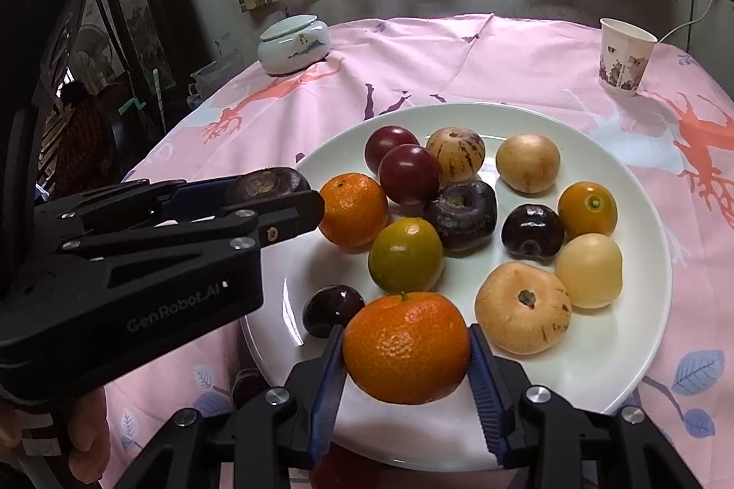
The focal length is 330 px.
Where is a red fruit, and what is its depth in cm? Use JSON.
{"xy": [408, 173], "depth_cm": 19.4}
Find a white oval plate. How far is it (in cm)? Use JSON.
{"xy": [606, 350], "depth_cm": 13.7}
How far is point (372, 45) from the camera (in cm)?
47.5
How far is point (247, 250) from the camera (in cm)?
7.4
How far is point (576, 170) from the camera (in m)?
0.208
